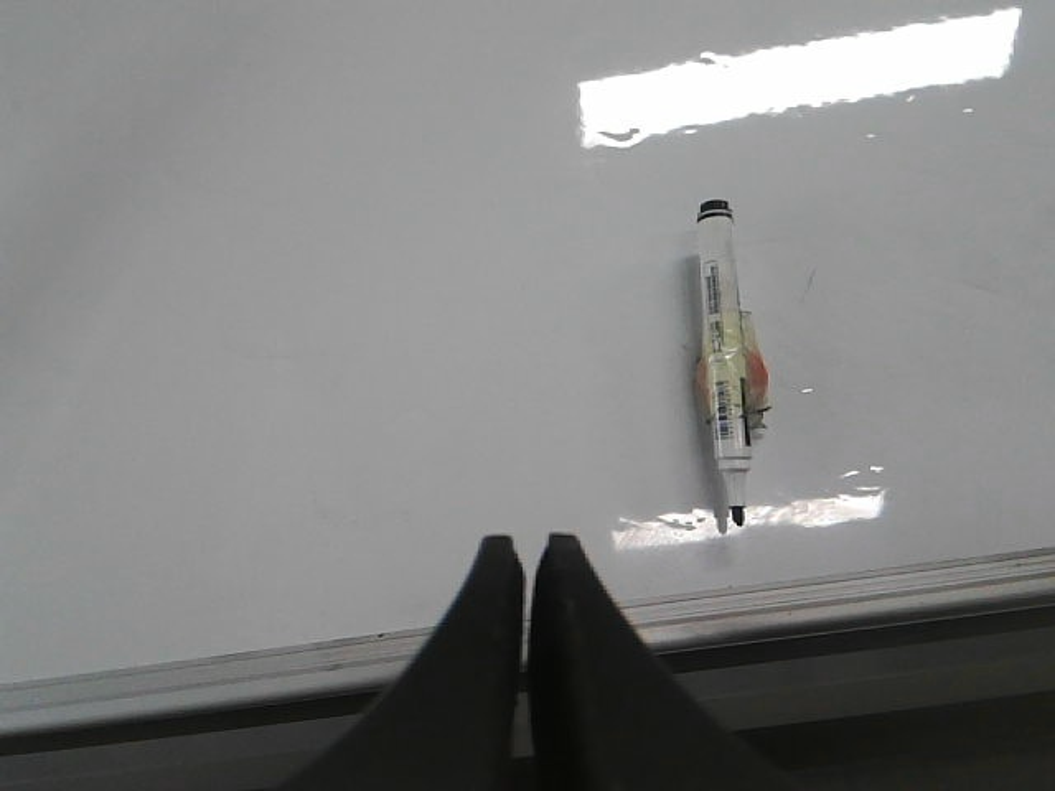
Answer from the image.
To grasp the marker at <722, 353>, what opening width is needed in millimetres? Somewhere near 16 mm.
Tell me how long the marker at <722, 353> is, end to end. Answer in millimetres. About 134 mm.
